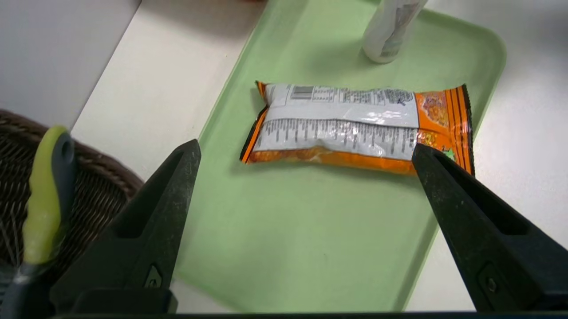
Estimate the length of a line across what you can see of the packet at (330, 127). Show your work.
Real size ≈ 21.2 cm
Opposite edges: (252, 126), (471, 129)
Size in pixels = √((471 - 252)² + (129 - 126)²) = 219 px
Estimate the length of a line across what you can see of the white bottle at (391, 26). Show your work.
Real size ≈ 3.6 cm
Opposite edges: (373, 16), (407, 34)
Size in pixels = √((407 - 373)² + (34 - 16)²) = 38 px
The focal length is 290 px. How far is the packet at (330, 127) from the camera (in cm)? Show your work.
Distance from the camera = focal length × real size / size in pixels = 290 × 21.2 / 219 = 28.1 cm
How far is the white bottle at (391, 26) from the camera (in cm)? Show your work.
Distance from the camera = focal length × real size / size in pixels = 290 × 3.6 / 38 = 27.5 cm
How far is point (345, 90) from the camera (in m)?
0.28
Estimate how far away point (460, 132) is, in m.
0.27
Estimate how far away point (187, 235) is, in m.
0.32
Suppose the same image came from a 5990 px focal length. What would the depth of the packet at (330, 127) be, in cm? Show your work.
Distance from the camera = focal length × real size / size in pixels = 5990 × 21.2 / 219 = 579.9 cm
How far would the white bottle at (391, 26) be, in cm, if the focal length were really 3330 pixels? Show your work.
Distance from the camera = focal length × real size / size in pixels = 3330 × 3.6 / 38 = 315.5 cm
